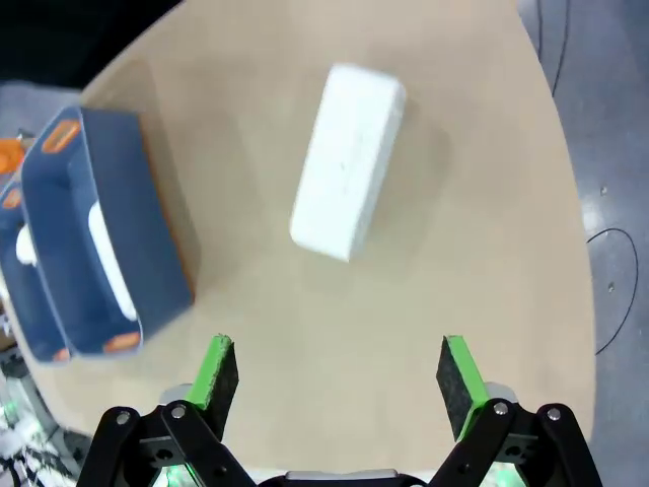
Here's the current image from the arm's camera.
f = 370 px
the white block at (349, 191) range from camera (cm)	24.9
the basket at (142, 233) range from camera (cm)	36.2
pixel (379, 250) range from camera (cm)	32.7
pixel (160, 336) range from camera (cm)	45.9
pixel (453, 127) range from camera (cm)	27.9
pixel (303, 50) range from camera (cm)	30.7
